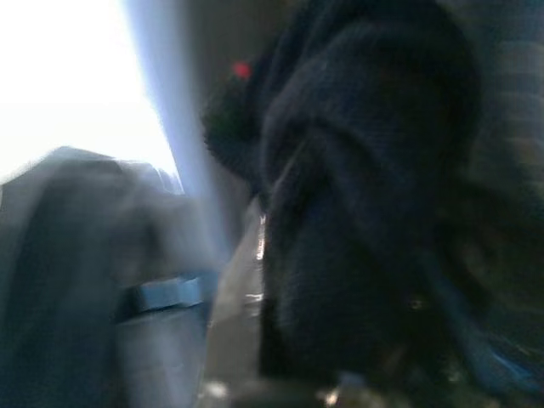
Depth of the spot at pixel (500,152) from the viewer (centimetres)? Close to 6.9 centimetres.
Depth of the spot at pixel (509,183) from the viewer (centimetres)? Close to 6.8 centimetres.
Depth of the spot at pixel (299,330) from the viewer (centimetres)? Close to 5.7 centimetres.
Depth of the spot at pixel (507,22) from the viewer (centimetres)? Close to 6.6 centimetres.
Depth of the spot at pixel (518,178) from the viewer (centimetres)? Close to 6.6 centimetres.
